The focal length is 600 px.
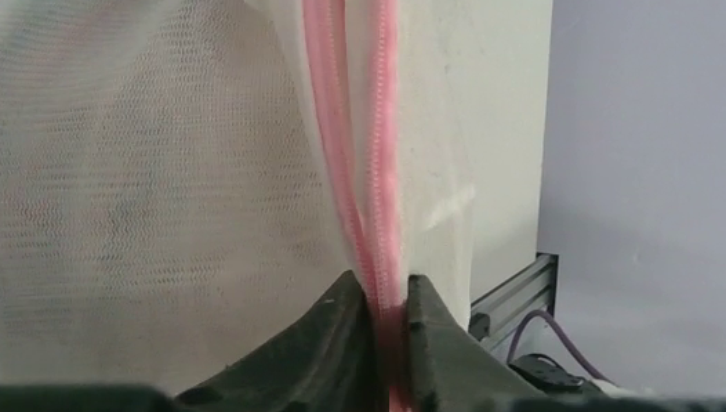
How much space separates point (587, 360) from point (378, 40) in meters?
0.714

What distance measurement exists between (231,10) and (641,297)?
66.1 centimetres

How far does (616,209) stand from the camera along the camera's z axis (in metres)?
0.682

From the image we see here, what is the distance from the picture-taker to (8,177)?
0.172m

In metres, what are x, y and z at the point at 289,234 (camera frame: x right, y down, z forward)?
(-0.018, 0.007, 0.155)

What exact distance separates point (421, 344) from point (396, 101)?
0.056 meters

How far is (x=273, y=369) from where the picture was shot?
0.085 meters

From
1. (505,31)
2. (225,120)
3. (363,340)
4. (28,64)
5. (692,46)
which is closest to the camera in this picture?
(363,340)

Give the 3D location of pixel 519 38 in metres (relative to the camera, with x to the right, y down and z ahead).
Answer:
(0.154, -0.163, 0.575)

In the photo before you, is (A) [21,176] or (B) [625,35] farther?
(B) [625,35]

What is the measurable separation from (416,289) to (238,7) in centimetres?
8.7

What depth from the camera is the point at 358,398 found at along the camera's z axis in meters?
0.105

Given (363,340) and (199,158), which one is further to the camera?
(199,158)

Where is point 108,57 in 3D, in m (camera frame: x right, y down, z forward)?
(-0.069, -0.041, 0.169)

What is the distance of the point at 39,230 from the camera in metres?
0.169

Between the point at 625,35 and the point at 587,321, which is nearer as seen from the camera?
the point at 625,35

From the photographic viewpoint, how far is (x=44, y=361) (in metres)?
0.176

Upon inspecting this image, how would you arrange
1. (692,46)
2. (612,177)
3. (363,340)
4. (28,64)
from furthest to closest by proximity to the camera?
(612,177)
(692,46)
(28,64)
(363,340)

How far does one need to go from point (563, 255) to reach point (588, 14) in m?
0.287

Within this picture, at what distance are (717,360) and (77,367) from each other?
2.261 feet

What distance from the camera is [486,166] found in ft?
1.793

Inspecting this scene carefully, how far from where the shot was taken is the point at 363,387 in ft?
0.374

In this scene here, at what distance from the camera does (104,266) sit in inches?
6.46
